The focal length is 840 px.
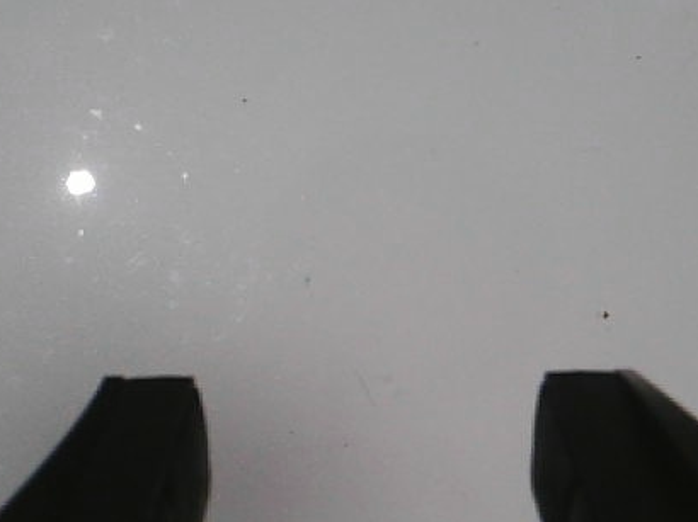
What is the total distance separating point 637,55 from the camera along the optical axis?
1.640 feet

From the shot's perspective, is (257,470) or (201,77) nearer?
(257,470)

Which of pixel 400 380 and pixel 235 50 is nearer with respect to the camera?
pixel 400 380

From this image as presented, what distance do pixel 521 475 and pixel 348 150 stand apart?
0.614 feet

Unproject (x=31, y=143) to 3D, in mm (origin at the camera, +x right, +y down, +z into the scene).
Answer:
(-166, -62, 437)

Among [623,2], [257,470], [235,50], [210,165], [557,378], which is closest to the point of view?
[557,378]

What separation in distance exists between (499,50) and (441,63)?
0.04 metres

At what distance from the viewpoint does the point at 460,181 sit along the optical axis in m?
0.45

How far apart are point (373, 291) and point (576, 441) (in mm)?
316

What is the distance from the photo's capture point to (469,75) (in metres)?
0.48

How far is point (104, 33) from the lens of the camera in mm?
473

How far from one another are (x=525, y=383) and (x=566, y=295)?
53mm

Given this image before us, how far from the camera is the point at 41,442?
1.226ft

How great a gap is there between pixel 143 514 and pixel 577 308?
36.1 centimetres

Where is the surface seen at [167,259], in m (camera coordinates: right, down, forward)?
(-0.090, -0.001, 0.416)

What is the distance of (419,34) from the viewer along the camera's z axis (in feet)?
1.62

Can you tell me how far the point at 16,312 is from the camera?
39.8 centimetres

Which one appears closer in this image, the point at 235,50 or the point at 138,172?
the point at 138,172

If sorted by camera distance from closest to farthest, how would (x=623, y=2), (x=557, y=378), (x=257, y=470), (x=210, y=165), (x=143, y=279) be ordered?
(x=557, y=378)
(x=257, y=470)
(x=143, y=279)
(x=210, y=165)
(x=623, y=2)

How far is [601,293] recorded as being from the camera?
429 millimetres

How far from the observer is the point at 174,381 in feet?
0.38

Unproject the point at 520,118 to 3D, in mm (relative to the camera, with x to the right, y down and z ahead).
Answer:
(97, -81, 472)

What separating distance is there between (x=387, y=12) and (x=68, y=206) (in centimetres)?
21.8
